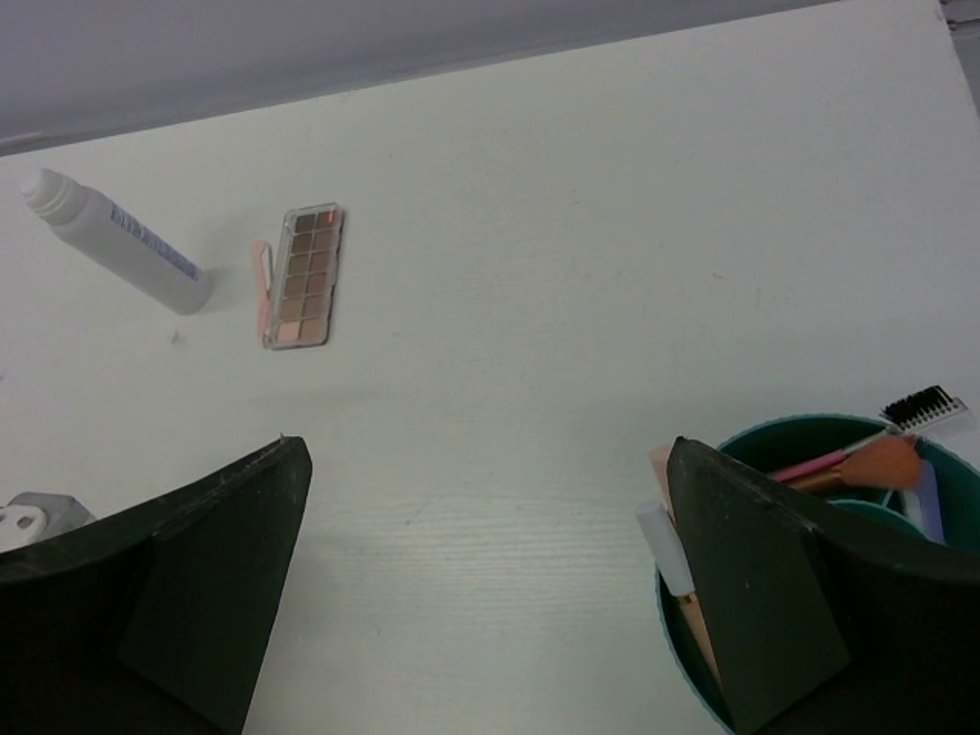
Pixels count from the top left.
Operator: If a pan meant to centre the brush at column 885, row 463 went the right way but far too far, which edge of the view would the brush at column 885, row 463 drift toward, right or left?
Robot: left
Operator: Nudging the white bottle at column 80, row 213 sideways with fingers on its right side in the camera's view: toward the gripper or away from the gripper?
Robot: away from the gripper
Operator: Cutting the photo along a vertical line between the white bottle at column 80, row 213 and the brush at column 885, row 463, which half, right or left, would the brush at column 885, row 463 end up in?
Robot: right
Operator: Would the white bottle at column 80, row 213 take up less of the picture if it were relocated to the brush at column 885, row 463's position?
Robot: no
